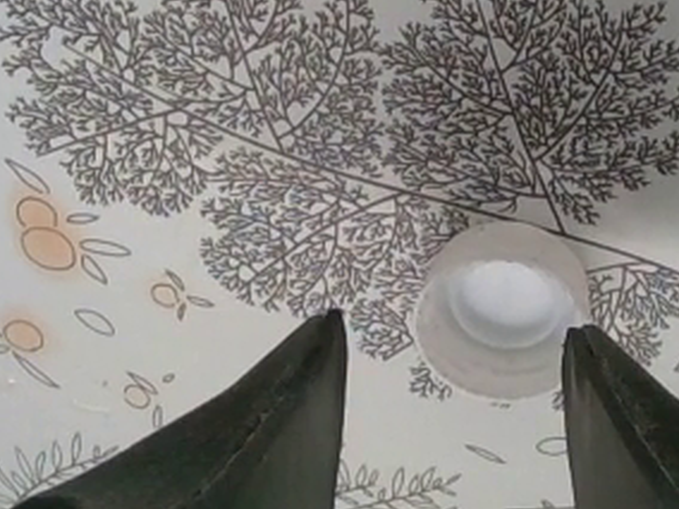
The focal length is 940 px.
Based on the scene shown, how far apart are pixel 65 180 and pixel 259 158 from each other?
0.04 meters

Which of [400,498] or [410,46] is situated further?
[400,498]

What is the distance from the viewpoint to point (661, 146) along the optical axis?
0.498 feet

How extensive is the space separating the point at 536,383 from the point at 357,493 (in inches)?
2.15

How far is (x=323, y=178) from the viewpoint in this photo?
0.17 m

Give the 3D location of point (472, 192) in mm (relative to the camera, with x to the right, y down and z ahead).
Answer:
(24, -11, 165)

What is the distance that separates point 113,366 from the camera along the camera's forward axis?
0.21 m

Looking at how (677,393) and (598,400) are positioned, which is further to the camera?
(677,393)

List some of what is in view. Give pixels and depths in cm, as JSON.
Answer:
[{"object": "small whitish bottle cap", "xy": [503, 304], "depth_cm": 17.1}]

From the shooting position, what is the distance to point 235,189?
6.95 inches

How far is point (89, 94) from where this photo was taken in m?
0.17

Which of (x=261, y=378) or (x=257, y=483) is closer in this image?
(x=257, y=483)

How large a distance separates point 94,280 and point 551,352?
0.09 metres

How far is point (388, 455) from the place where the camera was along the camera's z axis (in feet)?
0.66

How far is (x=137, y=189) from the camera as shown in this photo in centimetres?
18.2

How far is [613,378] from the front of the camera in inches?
4.37

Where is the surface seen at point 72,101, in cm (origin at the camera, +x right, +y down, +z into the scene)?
(-4.7, -2.8, 17.6)

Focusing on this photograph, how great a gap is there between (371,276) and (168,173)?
0.04 meters
